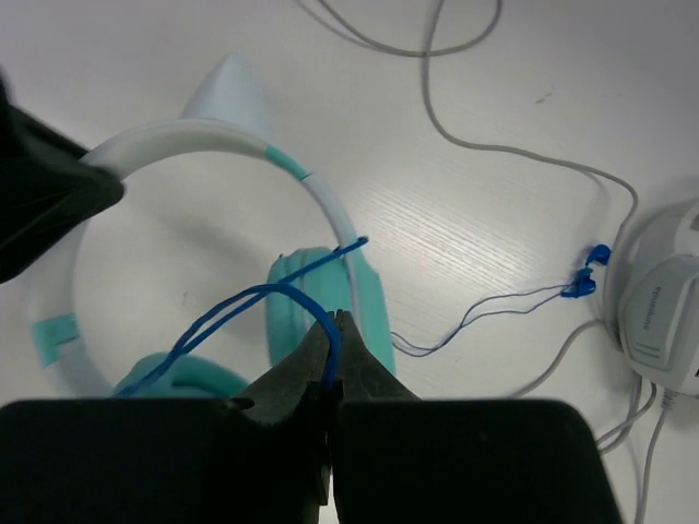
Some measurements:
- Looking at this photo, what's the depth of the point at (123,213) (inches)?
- 14.8 inches
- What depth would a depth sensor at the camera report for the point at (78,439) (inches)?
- 1.2 inches
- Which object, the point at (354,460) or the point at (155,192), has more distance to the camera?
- The point at (155,192)
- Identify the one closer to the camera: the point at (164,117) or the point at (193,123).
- The point at (193,123)
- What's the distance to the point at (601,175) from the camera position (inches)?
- 16.1 inches
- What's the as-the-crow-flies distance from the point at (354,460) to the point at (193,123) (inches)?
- 8.0 inches
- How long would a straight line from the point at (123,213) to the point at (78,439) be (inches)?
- 15.5 inches
